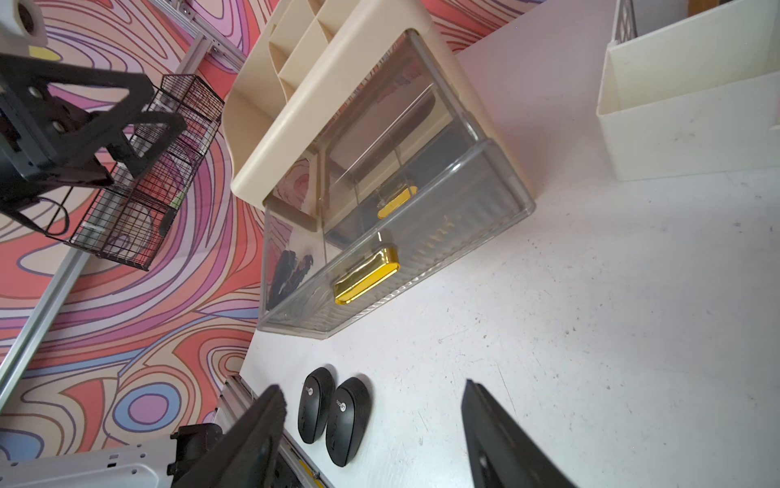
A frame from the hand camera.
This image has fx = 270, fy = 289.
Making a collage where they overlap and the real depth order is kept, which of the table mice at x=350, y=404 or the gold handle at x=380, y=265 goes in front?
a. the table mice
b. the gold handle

b.

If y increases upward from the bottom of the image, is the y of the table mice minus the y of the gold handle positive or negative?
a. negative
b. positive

a.

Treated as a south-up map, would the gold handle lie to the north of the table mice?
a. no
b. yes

a.

